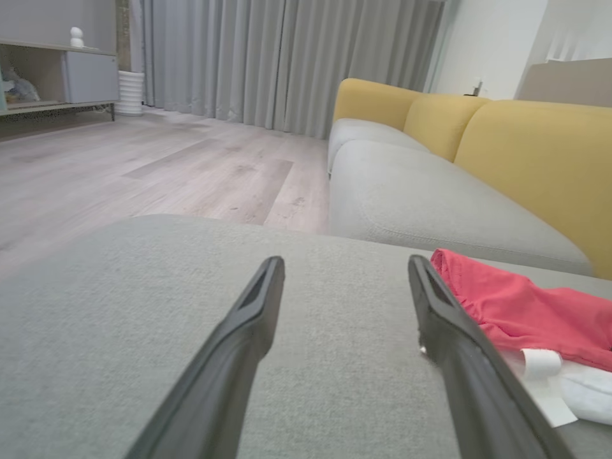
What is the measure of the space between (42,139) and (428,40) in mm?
3373

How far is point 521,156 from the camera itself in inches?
39.46

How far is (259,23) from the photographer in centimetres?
321.3

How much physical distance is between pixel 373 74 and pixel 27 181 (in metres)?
3.072

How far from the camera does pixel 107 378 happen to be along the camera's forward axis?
7.87 inches

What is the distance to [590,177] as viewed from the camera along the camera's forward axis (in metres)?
0.701

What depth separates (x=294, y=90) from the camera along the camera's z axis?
343.6 cm

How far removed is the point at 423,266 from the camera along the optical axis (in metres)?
0.095

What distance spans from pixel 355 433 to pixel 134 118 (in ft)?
10.749

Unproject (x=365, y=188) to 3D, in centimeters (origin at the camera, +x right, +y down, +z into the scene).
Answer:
(15.4, -10.6, 79.5)

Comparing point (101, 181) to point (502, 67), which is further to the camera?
point (502, 67)

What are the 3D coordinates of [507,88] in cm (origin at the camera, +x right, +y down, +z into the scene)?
(115.4, -82.1, 167.4)

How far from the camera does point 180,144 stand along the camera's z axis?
7.582ft

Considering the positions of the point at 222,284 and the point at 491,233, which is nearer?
the point at 222,284

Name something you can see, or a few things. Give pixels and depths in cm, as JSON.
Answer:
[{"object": "yellow-backed sofa", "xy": [575, 166], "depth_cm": 75.2}, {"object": "garment", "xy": [536, 312], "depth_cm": 25.7}]

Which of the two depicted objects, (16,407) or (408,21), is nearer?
(16,407)

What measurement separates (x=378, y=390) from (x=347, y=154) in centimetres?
114.8

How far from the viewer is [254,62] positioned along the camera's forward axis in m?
3.360
